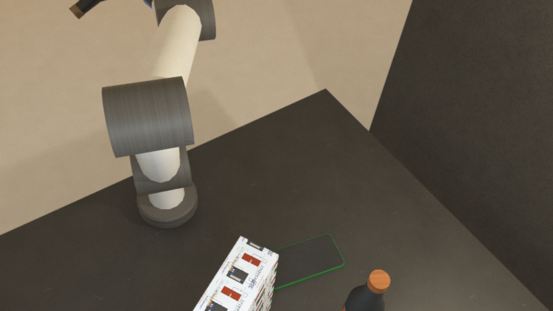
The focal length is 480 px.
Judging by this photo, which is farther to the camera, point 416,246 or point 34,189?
point 34,189

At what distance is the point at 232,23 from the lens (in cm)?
241.5

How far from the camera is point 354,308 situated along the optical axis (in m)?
0.749

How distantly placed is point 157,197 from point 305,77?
1396 millimetres

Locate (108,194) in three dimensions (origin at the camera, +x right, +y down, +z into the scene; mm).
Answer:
(-357, 83, 1019)

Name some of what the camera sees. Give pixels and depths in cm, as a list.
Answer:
- phone (307, 260): 94.7 cm

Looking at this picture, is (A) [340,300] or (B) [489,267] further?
(B) [489,267]

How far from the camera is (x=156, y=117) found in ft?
1.948

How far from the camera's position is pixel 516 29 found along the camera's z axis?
102.5 centimetres

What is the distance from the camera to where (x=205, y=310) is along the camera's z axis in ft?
1.901

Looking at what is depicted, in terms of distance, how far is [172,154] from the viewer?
736 millimetres

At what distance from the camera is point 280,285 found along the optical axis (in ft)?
2.991

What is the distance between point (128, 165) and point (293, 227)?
40.75 inches

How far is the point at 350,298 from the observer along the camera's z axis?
0.760 meters

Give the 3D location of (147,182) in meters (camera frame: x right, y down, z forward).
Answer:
(-0.234, 0.050, 0.868)

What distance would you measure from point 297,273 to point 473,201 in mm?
675

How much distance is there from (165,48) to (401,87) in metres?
0.870

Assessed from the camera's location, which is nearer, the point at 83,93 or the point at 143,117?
the point at 143,117
